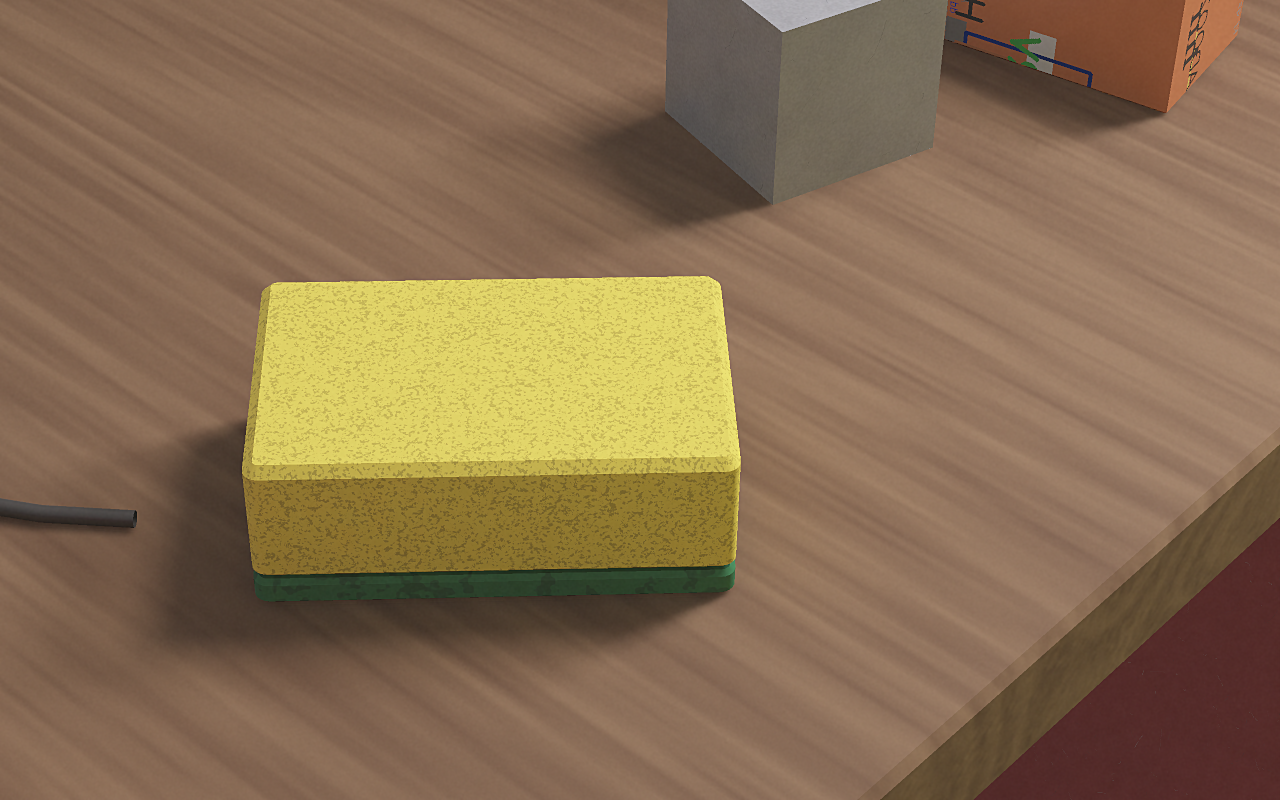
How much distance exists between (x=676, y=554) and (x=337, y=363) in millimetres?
75

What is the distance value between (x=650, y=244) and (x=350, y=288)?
3.69 inches

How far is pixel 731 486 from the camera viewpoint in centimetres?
48.4

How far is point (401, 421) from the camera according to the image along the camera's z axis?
48.8cm

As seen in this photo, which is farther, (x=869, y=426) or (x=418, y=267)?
(x=418, y=267)

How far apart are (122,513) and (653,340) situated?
110 mm

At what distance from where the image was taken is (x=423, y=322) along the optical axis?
511mm

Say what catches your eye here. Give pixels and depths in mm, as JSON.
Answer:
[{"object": "sponge", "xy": [491, 439], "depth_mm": 484}]

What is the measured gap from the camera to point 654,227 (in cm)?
59.5

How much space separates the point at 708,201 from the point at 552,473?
0.141 meters

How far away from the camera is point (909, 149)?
618 mm

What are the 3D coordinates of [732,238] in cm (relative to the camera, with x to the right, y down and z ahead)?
(2.1, -3.7, 59.2)

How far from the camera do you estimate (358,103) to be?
63.4 cm

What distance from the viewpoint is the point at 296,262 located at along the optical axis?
583 mm

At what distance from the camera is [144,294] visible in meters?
0.573

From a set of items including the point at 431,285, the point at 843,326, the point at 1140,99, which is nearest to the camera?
the point at 431,285

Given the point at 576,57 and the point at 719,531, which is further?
the point at 576,57

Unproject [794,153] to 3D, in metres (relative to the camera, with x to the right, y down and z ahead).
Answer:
(0.036, -0.057, 0.597)
